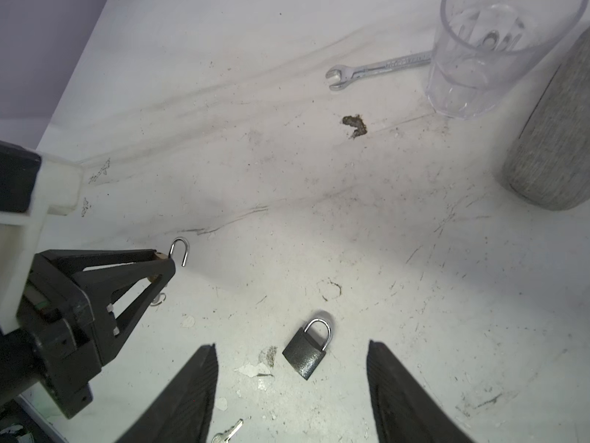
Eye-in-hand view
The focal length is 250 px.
<question>The point at (294, 114) is less than 700 mm from camera, true?
[A] No
[B] Yes</question>
<answer>[B]</answer>
<question>how far away is the point at (144, 96) from the camera in this shot
[A] 184 mm
[B] 90 mm
[C] 374 mm
[D] 44 mm</question>
<answer>[C]</answer>
<question>please estimate depth for the point at (219, 165)
[A] 313 mm
[B] 218 mm</question>
<answer>[A]</answer>
<question>The point at (87, 120) further away than the point at (554, 354)?
[A] No
[B] Yes</question>
<answer>[B]</answer>
